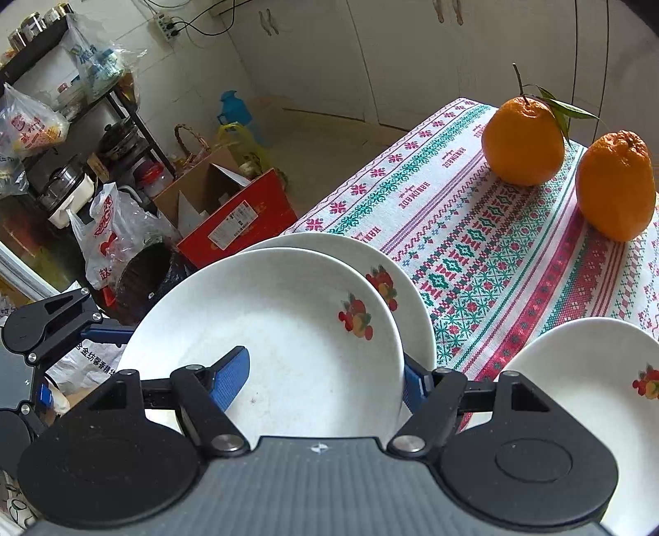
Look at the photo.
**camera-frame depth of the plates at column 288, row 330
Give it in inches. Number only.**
6.7

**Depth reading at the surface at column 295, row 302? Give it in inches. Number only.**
6.8

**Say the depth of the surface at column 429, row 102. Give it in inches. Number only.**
35.1

